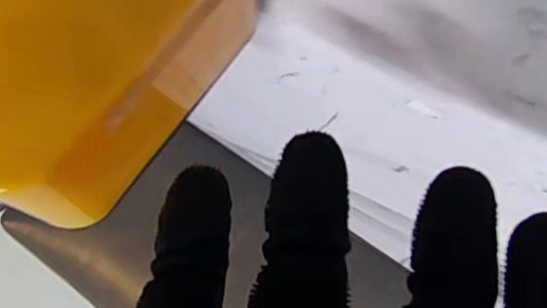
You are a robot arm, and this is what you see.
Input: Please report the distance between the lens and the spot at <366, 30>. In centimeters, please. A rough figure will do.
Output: 19
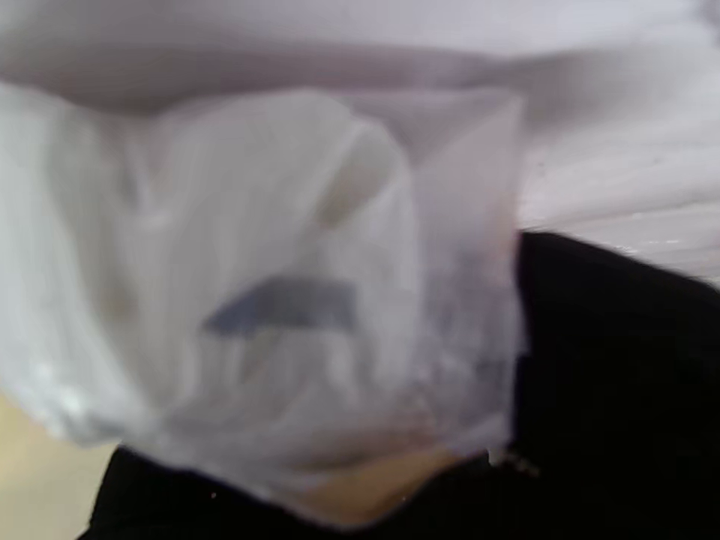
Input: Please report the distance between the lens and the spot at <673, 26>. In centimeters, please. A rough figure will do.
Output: 4
